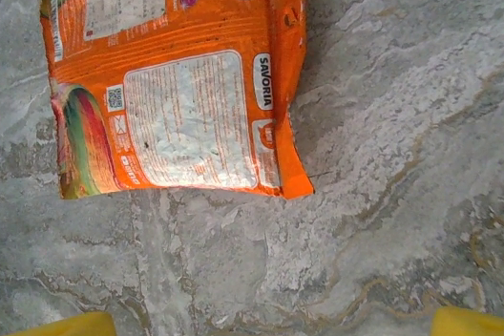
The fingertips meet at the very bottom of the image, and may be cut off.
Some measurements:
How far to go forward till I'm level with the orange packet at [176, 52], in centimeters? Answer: 9.8
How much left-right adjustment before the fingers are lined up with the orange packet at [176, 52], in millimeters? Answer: 40 to the left
